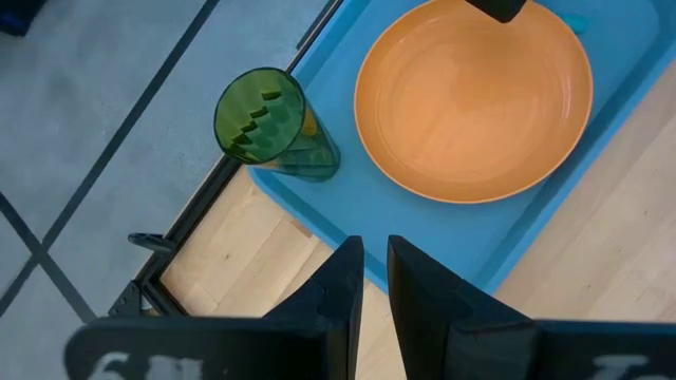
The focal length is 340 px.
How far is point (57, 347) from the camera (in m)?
1.664
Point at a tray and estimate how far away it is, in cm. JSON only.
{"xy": [477, 236], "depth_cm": 37.8}
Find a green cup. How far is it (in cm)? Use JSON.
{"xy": [273, 136], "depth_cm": 36.5}
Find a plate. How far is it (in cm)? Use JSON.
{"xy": [472, 93], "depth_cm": 39.7}
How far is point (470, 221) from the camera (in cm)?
38.3
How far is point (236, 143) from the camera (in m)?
0.318
